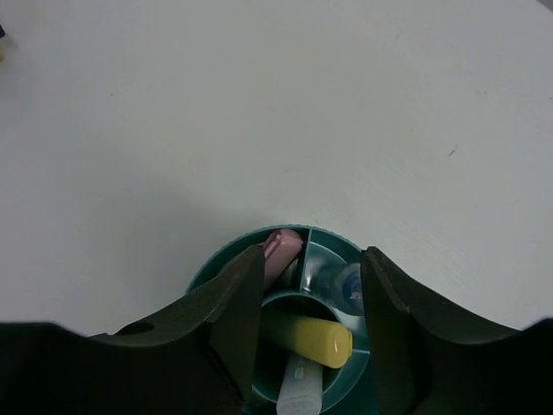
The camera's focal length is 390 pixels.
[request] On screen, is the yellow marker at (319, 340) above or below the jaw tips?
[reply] Below.
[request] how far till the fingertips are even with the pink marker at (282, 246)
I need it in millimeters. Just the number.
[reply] 66
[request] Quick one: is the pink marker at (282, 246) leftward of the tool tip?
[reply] Yes.
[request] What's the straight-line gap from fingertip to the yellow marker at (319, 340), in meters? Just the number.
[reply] 0.08
